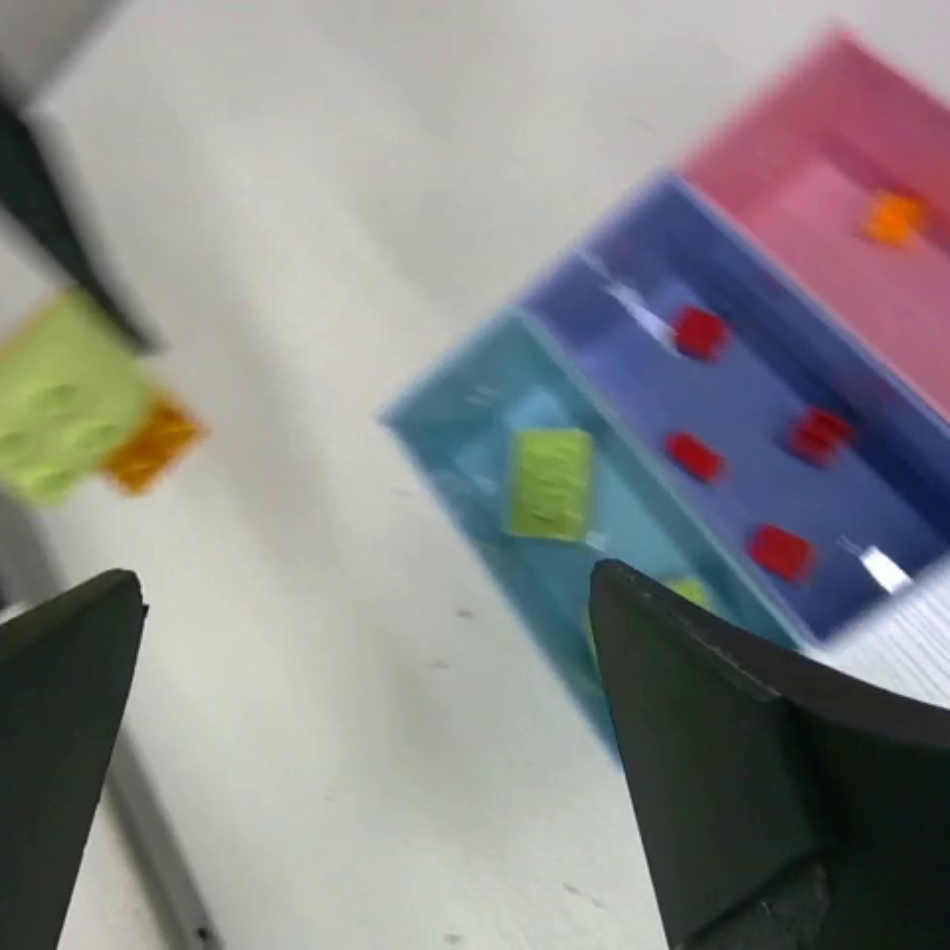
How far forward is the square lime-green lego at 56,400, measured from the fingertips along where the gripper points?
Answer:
0.059 m
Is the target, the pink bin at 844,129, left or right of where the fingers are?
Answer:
Right
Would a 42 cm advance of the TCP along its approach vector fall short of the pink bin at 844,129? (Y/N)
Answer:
N
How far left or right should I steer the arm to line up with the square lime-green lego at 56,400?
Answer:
0.078 m to the left
